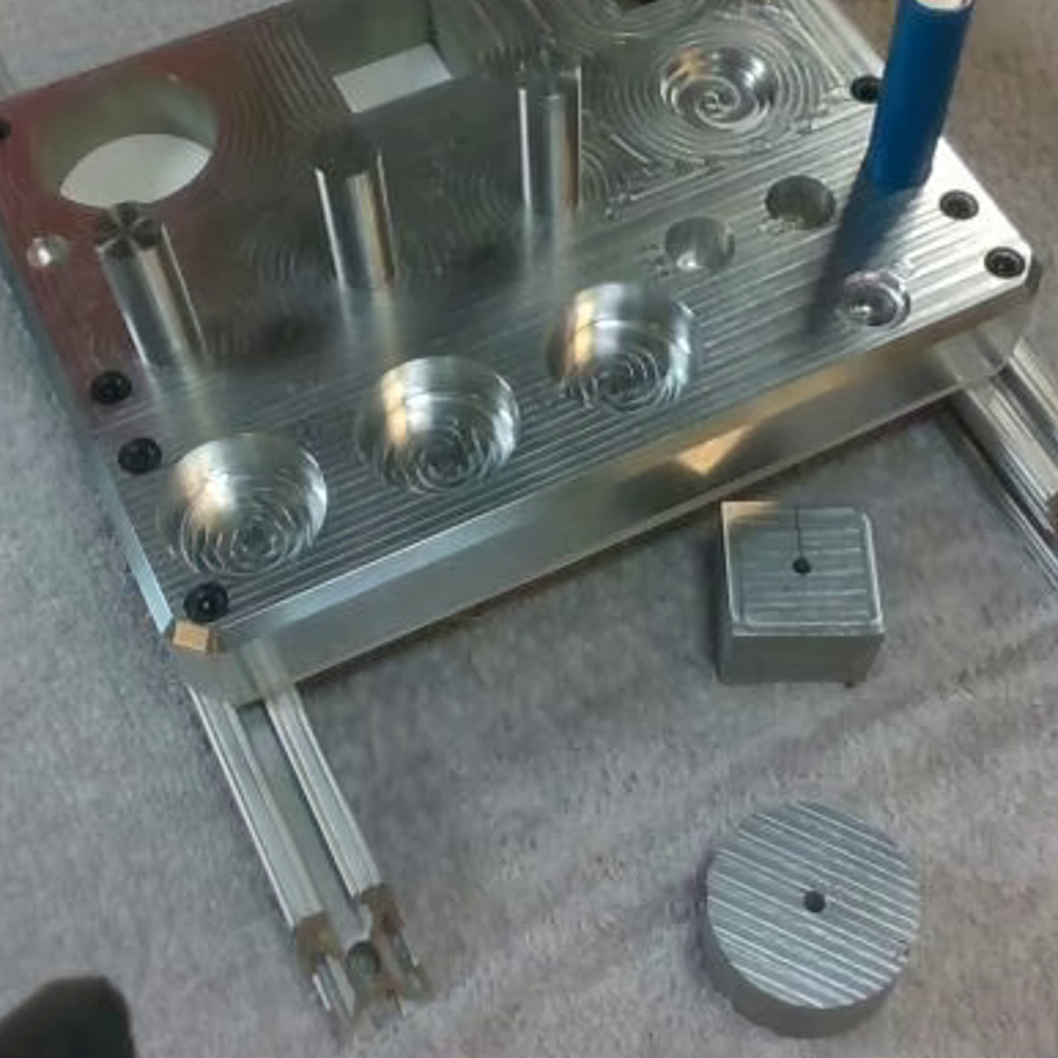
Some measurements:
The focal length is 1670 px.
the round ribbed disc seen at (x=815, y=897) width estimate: 48mm
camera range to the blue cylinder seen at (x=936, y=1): 399mm
